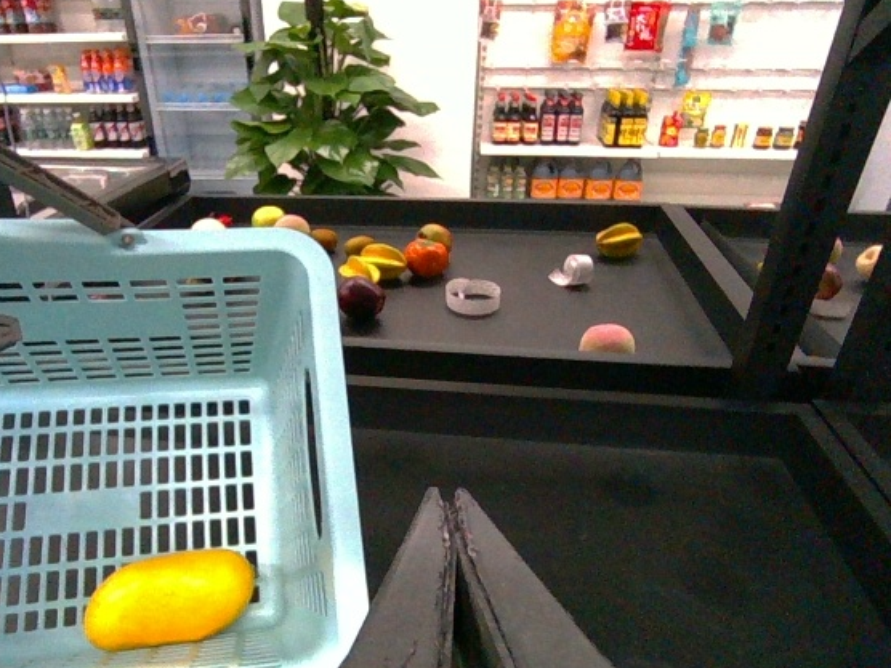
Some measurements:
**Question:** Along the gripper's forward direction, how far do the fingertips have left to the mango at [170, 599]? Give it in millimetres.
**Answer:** Estimated 227 millimetres.

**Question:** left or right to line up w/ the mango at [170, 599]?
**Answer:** Easy: left.

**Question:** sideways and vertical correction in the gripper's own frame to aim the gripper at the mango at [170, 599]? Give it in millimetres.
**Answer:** Move the gripper 156 millimetres to the left and 301 millimetres down.

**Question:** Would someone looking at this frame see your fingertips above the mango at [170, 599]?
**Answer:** Yes.

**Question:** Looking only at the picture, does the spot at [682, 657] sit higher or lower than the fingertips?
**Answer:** In the picture, the spot at [682, 657] appears lower than the fingertips.

